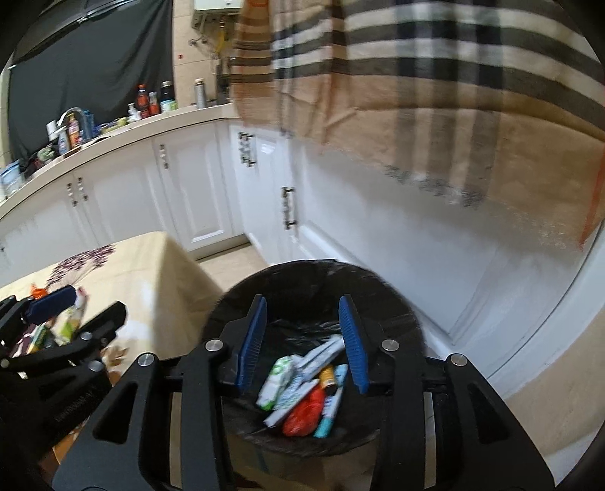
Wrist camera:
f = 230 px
Estimate the distance from the camera to the black bag at (314, 280). Answer: 14.2 inches
What depth would a depth sensor at the camera report for the checked beige cloth at (435, 94)? Answer: 5.6 inches
Find the depth of pixel (348, 404). Answer: 10.2 inches
For this image, determine the depth of pixel (132, 246). Answer: 10.9 inches
How far apart, point to point, are pixel (348, 404) and the black bag at (314, 280)? Answer: 7.7 inches
Give me the direct distance from pixel (203, 249) to the checked beige cloth at (435, 94). Answer: 48.9 inches
Taking depth into account, what's the distance between pixel (444, 394) and pixel (222, 309)? Answer: 11.2 inches
